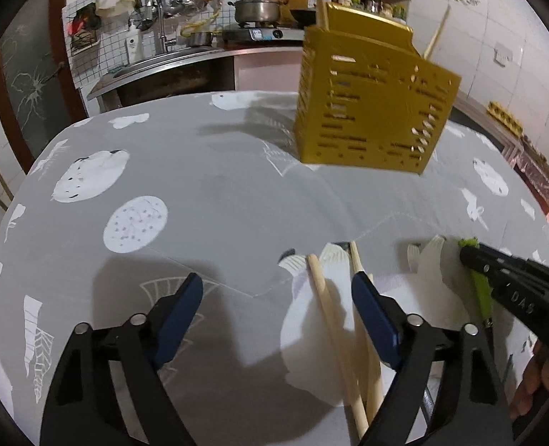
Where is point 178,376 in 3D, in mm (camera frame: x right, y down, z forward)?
(-54, 87, 93)

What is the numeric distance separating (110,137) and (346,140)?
312 millimetres

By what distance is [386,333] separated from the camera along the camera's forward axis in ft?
0.226

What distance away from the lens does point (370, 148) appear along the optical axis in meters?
0.195

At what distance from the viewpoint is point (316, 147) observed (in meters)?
0.197

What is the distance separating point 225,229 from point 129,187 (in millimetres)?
113

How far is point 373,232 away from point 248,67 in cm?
97.9

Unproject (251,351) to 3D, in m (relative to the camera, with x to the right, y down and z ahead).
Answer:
(-0.013, 0.071, 0.108)

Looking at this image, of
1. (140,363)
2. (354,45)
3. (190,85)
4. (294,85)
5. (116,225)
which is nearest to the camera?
(140,363)

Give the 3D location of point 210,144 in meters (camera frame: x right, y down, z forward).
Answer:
(-0.069, -0.085, 0.221)

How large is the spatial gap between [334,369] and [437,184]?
0.751 feet

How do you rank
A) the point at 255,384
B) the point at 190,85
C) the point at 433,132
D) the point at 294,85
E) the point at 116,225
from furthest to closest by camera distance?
the point at 294,85
the point at 190,85
the point at 433,132
the point at 116,225
the point at 255,384

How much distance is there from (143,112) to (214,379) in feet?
1.219

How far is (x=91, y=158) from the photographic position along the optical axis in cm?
20.6

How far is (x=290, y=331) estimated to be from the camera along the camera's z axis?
0.116 m

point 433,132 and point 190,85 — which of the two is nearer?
point 433,132

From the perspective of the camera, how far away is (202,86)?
82.1 centimetres

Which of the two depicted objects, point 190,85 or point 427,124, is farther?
point 190,85

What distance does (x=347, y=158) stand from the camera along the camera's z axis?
0.674 ft

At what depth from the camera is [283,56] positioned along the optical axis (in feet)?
2.817

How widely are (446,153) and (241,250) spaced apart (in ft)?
1.090

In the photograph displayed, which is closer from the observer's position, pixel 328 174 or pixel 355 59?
pixel 355 59

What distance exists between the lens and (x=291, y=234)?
0.157 meters
